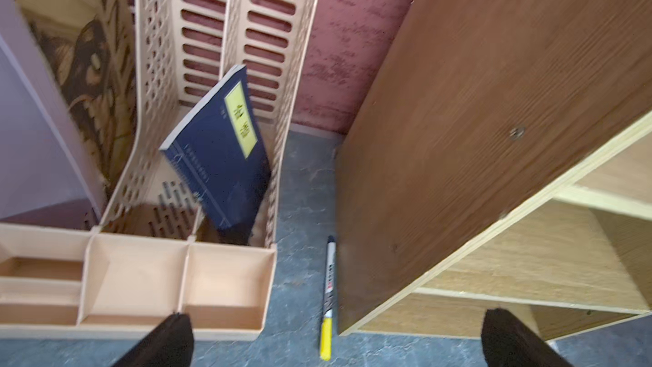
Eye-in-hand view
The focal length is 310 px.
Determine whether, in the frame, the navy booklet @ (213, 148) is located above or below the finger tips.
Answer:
Above.
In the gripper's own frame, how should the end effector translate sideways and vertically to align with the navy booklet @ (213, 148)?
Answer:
Left: 0.133 m, down: 0.054 m.
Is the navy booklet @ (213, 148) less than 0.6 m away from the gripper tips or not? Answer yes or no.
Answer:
Yes.
